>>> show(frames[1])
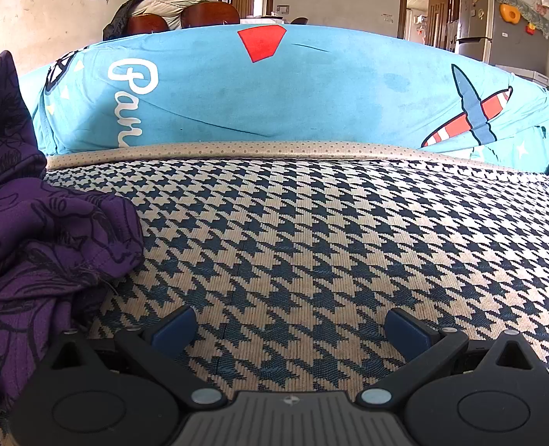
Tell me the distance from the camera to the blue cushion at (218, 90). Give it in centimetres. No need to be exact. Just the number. 33
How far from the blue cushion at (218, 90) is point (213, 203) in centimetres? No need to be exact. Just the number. 18
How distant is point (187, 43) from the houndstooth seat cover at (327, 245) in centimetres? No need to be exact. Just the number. 32
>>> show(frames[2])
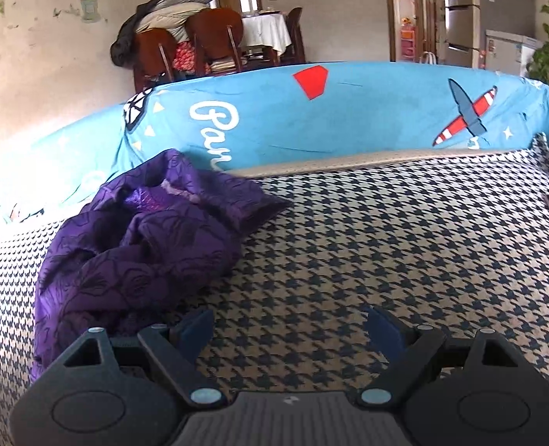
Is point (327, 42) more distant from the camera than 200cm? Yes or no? yes
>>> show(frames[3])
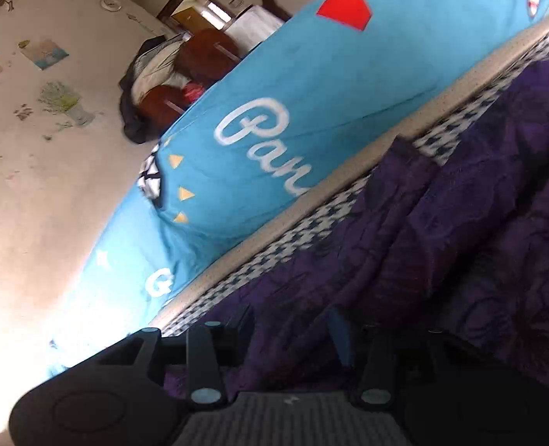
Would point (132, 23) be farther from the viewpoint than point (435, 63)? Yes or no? yes
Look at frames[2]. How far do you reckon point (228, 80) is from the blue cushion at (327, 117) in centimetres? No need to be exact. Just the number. 19
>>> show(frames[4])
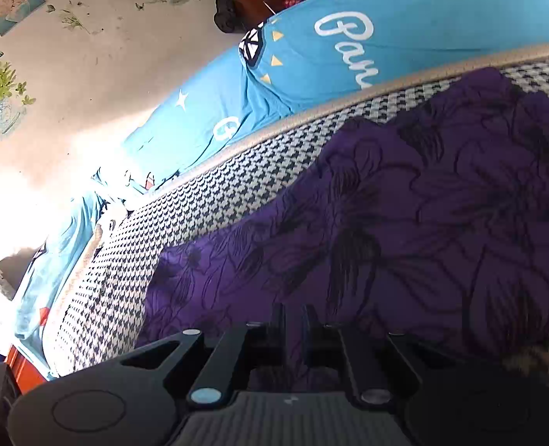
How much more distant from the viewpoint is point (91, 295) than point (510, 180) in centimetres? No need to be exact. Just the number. 43
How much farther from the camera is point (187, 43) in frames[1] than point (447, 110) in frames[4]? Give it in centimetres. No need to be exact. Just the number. 13
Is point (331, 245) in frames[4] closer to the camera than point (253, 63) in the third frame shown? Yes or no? yes
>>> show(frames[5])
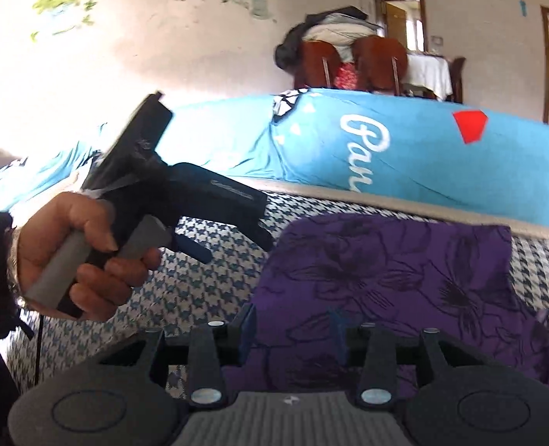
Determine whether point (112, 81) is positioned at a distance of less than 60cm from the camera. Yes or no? no
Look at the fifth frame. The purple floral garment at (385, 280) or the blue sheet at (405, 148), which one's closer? purple floral garment
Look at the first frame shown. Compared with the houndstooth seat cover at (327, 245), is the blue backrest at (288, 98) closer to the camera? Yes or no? no
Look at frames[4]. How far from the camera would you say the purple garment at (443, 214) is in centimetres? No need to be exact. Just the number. 16
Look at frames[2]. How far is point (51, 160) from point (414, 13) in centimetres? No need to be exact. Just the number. 516
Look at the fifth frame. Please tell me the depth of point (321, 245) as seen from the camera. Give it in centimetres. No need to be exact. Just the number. 27
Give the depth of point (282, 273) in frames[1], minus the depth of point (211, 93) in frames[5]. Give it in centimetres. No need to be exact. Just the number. -139
